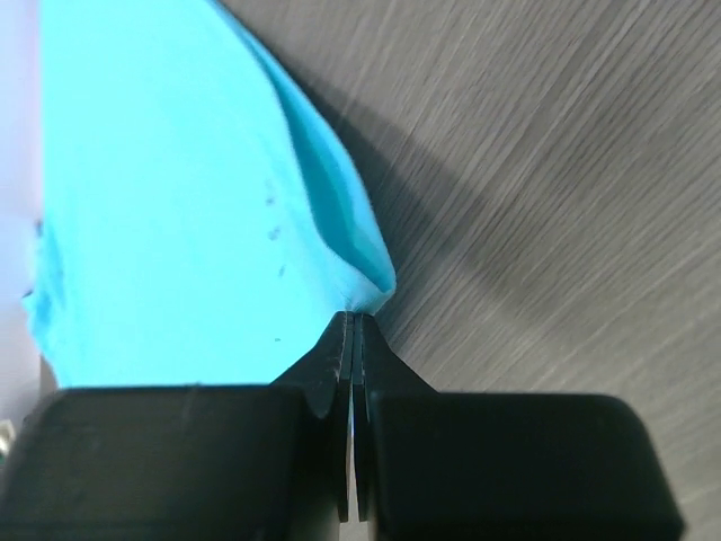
**Where along the depth axis is the spot at column 691, row 44, counting from the camera? I need it in cm. Round it. Answer in a sentence.**
The spot at column 691, row 44 has a depth from the camera of 14 centimeters.

**From this vantage point, how far off is the spot at column 622, row 19? I need it in cm. Round it. Answer in a sentence.**
The spot at column 622, row 19 lies at roughly 15 centimeters from the camera.

**how far away is the spot at column 203, row 52 from the camera in this shot
I need it in cm. Round it. Answer in a sentence.**
Judging by eye, the spot at column 203, row 52 is 27 centimeters from the camera.

**Need the farther of the spot at column 427, row 244 and the spot at column 60, row 286 from the camera. Answer in a sentence.**
When the spot at column 427, row 244 and the spot at column 60, row 286 are compared by camera distance, the farther is the spot at column 60, row 286.

**How far away does the spot at column 357, row 45 sit from the point where this was shot? I need it in cm. Round it. Answer in a sentence.**
From the viewpoint of this photo, the spot at column 357, row 45 is 21 centimeters away.

**Please report the distance between the lens and the spot at column 480, row 352. I need it in cm. Round it. Answer in a sentence.**
The spot at column 480, row 352 has a depth from the camera of 21 centimeters.

**Kindly provide the distance between the spot at column 60, row 286 and the spot at column 622, row 19. I need it in cm. Round it. Answer in a sentence.**
Taking depth into account, the spot at column 60, row 286 and the spot at column 622, row 19 are 60 centimeters apart.

